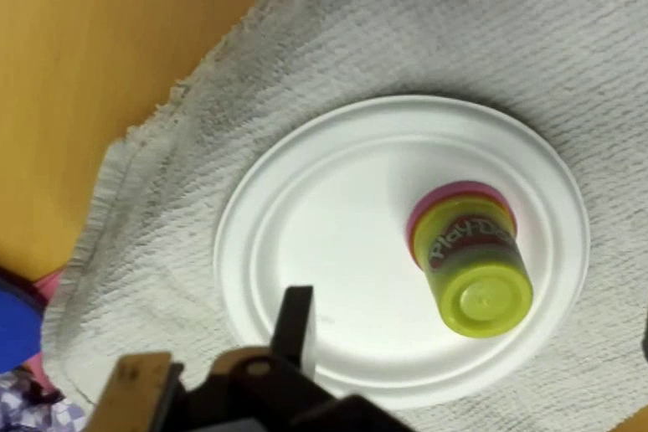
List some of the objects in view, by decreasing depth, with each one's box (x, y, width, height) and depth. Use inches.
pink cloth: [24, 269, 38, 125], 18.3 in
white plate: [214, 96, 375, 313], 10.9 in
yellow Play-Doh can: [407, 181, 125, 157], 10.0 in

